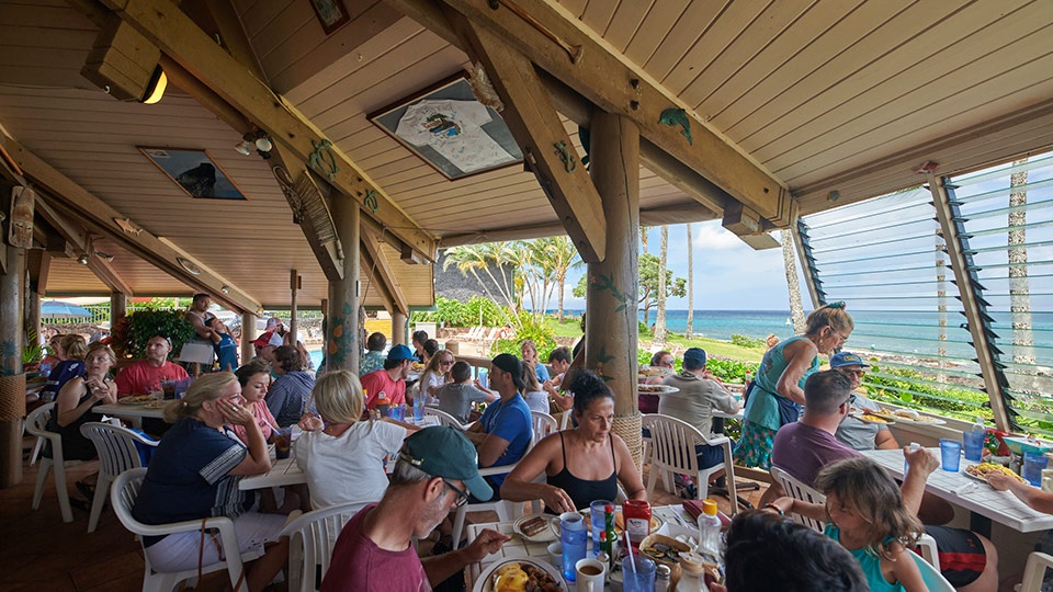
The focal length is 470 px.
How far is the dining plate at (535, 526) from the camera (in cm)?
169.1
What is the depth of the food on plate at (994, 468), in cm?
243.9
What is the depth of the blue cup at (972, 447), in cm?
279.9
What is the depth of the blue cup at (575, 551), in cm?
147.1
